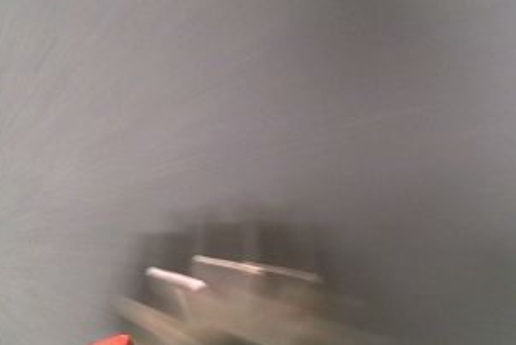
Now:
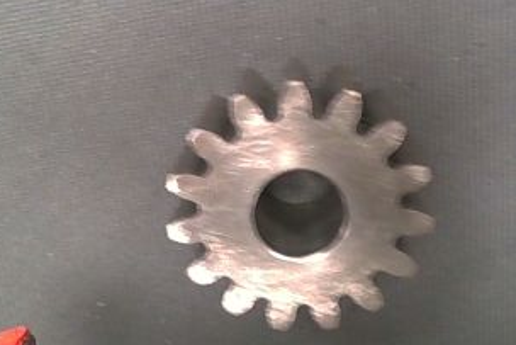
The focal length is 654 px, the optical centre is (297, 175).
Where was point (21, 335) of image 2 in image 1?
on the gripper
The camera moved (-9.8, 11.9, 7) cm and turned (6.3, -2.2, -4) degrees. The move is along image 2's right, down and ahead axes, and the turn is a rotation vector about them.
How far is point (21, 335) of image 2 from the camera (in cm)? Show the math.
In image 1: it moves with the camera, so can't triangulate
Depth ≈ 9.2 cm
